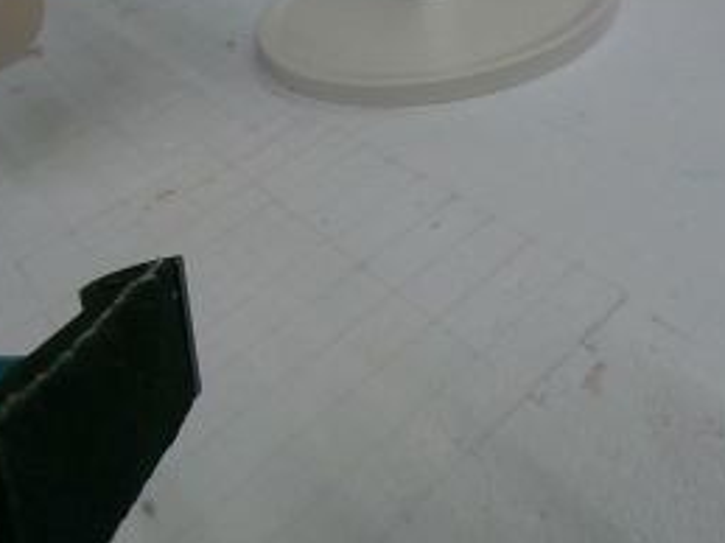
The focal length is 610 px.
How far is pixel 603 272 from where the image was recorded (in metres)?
0.19

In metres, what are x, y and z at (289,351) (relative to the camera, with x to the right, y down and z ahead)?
(-0.023, 0.026, 0.201)

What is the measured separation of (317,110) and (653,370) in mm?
203

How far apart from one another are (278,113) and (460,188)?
11.7 centimetres

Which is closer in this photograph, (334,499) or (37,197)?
(334,499)

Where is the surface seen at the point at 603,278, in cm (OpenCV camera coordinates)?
(7.8, 0.2, 19.2)

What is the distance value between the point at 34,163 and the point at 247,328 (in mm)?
186

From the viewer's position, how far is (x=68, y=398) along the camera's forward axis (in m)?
0.07

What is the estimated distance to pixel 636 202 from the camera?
211 millimetres

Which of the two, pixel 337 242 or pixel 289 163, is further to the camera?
pixel 289 163

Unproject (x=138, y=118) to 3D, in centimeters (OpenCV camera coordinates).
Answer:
(-11.9, -8.2, 33.4)

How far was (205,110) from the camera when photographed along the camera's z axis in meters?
0.33

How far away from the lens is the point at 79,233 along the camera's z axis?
0.27 meters

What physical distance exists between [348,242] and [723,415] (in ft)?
0.45

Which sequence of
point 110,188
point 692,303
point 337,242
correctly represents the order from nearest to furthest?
1. point 692,303
2. point 337,242
3. point 110,188

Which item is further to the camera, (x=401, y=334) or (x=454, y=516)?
(x=401, y=334)

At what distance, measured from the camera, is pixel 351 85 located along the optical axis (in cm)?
29.2

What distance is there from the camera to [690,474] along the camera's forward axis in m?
0.14

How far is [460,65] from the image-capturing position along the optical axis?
282mm

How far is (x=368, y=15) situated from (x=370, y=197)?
0.15 meters

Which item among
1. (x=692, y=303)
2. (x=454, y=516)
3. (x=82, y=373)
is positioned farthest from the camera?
(x=692, y=303)

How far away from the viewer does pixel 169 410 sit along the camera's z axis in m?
0.09

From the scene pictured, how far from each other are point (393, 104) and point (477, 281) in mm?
121
